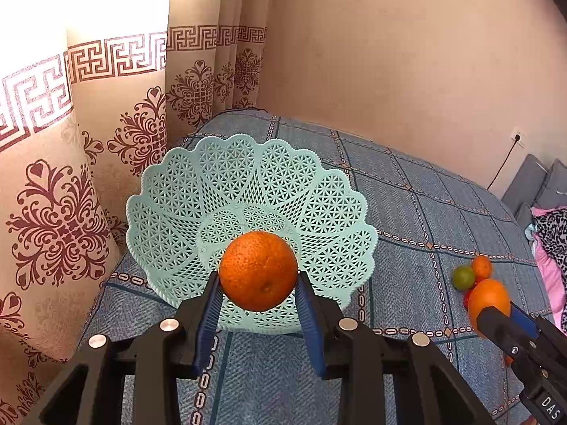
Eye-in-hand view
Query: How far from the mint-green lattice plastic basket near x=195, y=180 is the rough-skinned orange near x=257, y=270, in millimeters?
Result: 180 millimeters
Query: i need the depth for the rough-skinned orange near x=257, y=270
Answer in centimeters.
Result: 10.2 centimeters
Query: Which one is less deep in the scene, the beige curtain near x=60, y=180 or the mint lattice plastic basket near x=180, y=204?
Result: the beige curtain
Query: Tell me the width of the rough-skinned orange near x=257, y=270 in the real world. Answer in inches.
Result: 1.4 inches
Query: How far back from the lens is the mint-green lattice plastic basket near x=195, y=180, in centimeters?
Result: 25.7 centimeters
